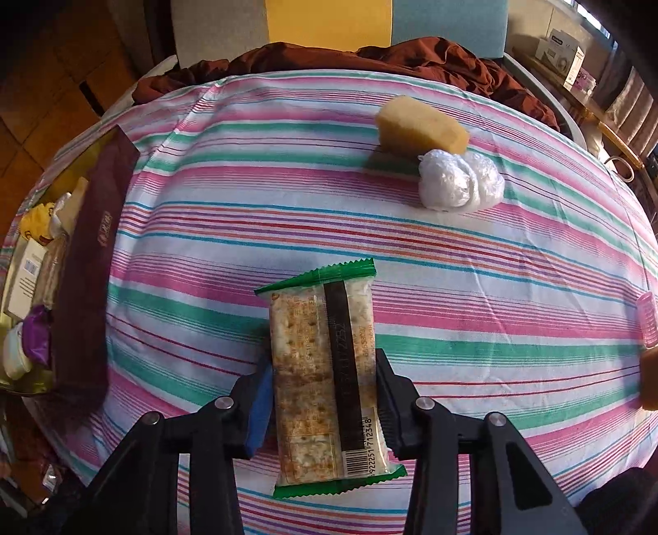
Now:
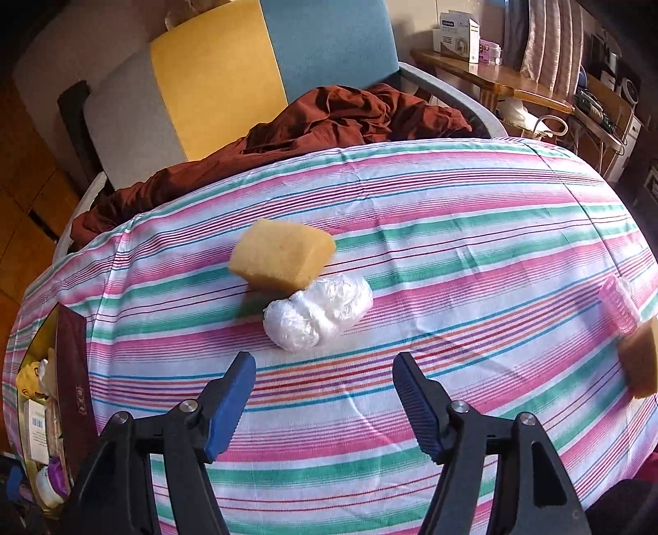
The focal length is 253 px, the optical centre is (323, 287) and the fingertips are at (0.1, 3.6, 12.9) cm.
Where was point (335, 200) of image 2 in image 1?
[460, 119]
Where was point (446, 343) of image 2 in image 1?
[546, 261]
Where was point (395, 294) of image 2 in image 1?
[512, 205]
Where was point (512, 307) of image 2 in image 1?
[586, 264]
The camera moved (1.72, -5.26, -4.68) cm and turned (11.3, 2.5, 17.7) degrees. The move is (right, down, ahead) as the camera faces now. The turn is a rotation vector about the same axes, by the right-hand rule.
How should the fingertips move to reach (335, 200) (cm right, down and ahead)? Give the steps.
Match in image 1: (460, 119)
Lens distortion: too large to triangulate
Depth by eye ≈ 25.5 cm
Right of the camera ≈ 1.2 cm
Down from the camera ≈ -9.1 cm
From the fingertips = (right, down, depth) - fingertips = (1.2, -9.1, 25.5) - (0.1, 3.6, 12.9) = (1.1, -12.7, 12.6) cm
Between the fingers? no
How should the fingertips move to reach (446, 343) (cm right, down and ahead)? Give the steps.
Match in image 1: (546, 261)
Lens distortion: too large to triangulate
Depth by eye ≈ 17.0 cm
Right of the camera ≈ 9.1 cm
Down from the camera ≈ 4.2 cm
From the fingertips = (right, down, depth) - fingertips = (9.1, 4.2, 17.0) - (0.1, 3.6, 12.9) = (9.0, 0.6, 4.1) cm
Between the fingers? no
